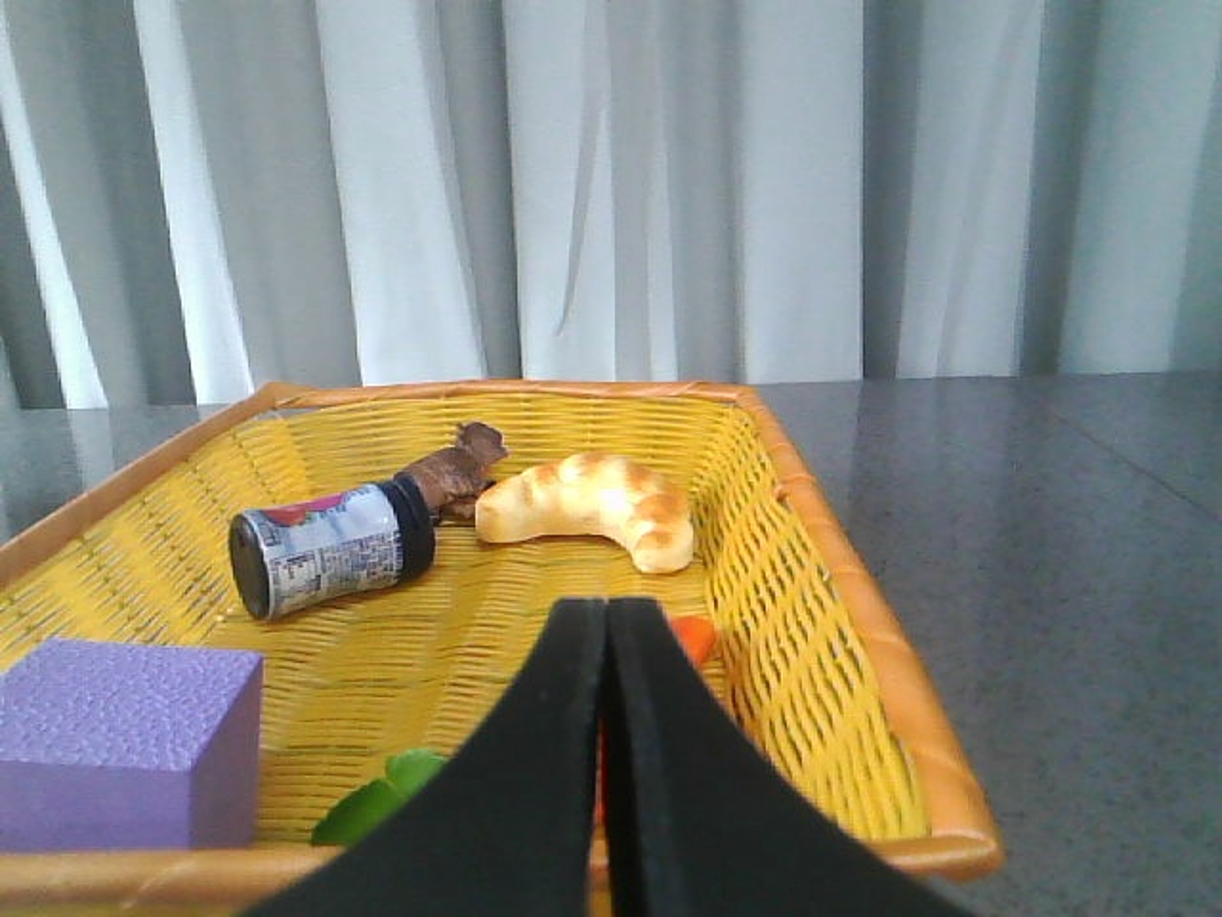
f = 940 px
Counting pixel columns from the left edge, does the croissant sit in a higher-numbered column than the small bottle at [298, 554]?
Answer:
yes
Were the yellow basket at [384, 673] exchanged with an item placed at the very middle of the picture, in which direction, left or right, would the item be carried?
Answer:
left
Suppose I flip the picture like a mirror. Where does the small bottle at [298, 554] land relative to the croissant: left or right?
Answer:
right
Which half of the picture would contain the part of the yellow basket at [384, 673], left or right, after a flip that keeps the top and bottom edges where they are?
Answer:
right
